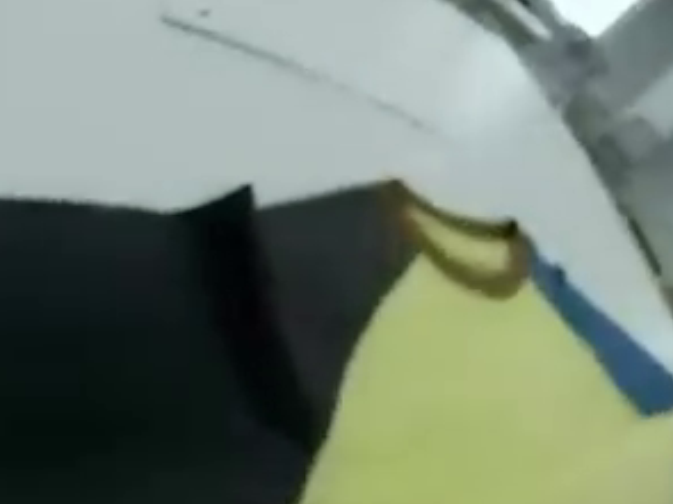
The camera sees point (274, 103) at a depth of 11.4 in.
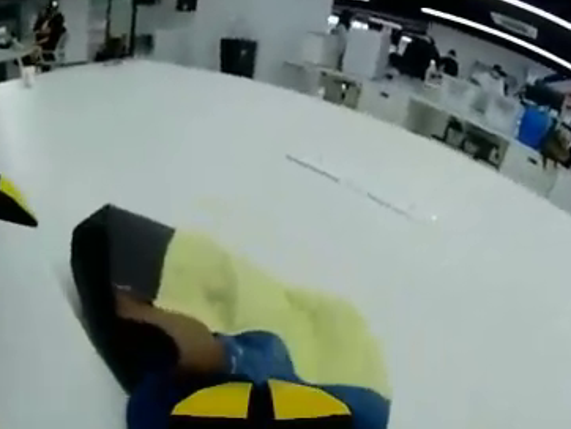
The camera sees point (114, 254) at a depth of 9.2 in.
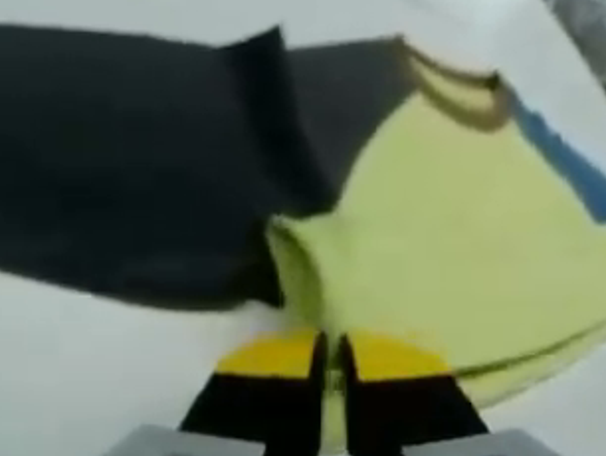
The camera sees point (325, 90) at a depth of 9.2 in.
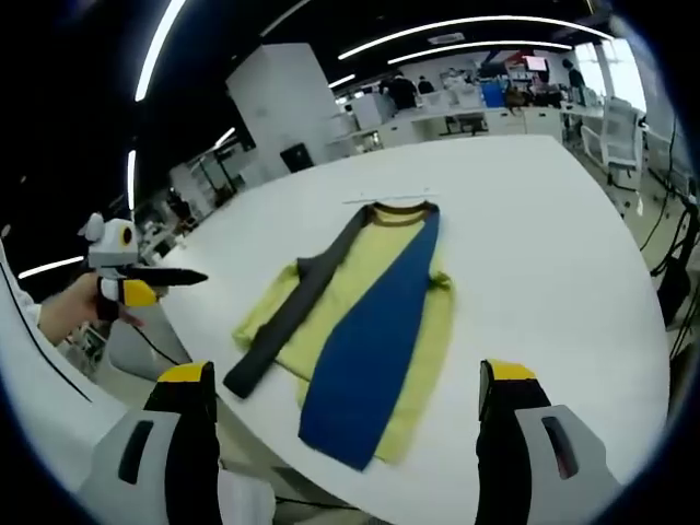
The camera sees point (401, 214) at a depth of 18.8 in.
